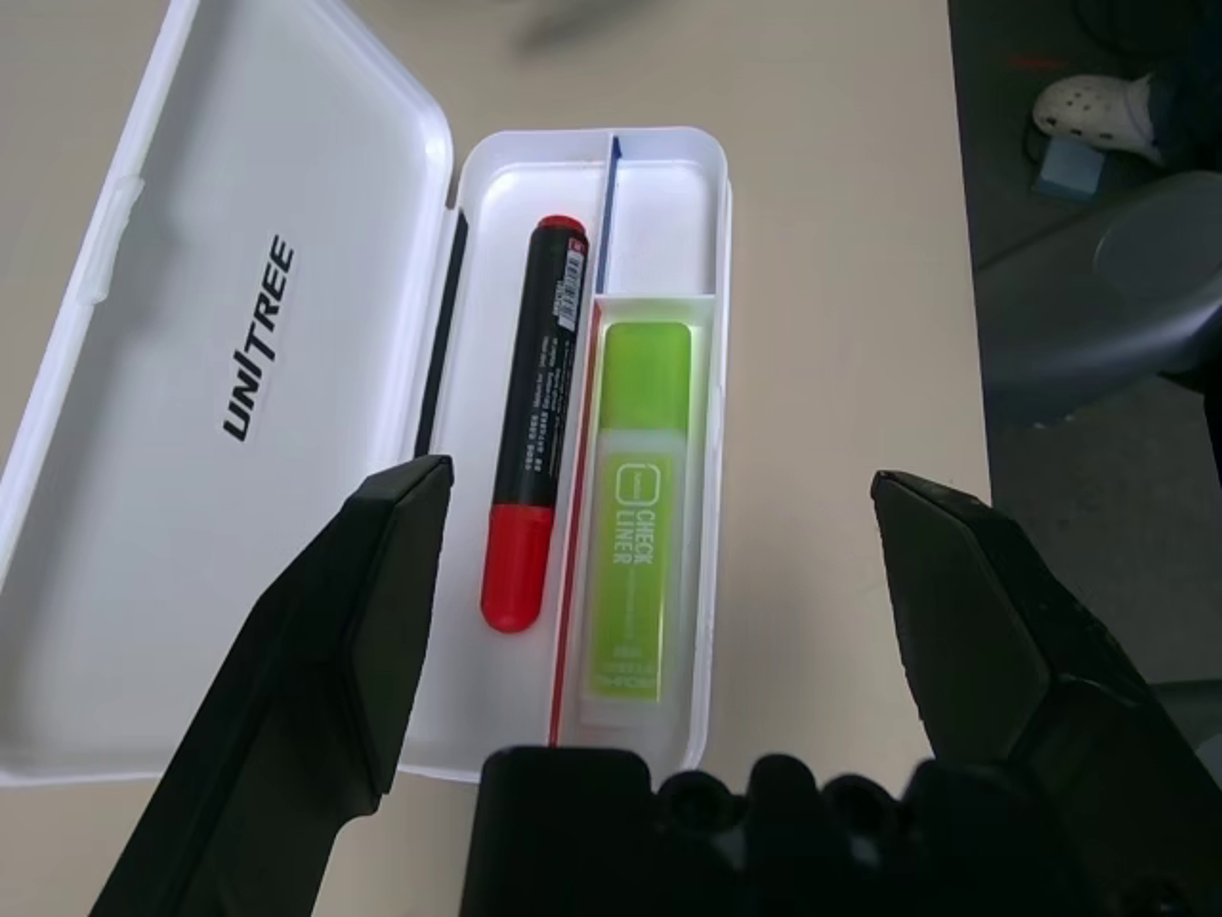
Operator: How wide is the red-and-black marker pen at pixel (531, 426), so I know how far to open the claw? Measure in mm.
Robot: 16 millimetres
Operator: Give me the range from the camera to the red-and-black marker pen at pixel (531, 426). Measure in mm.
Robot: 209 millimetres
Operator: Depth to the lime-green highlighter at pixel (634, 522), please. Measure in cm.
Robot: 19.9 centimetres
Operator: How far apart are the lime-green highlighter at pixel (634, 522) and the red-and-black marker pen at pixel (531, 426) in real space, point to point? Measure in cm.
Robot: 3.9 centimetres
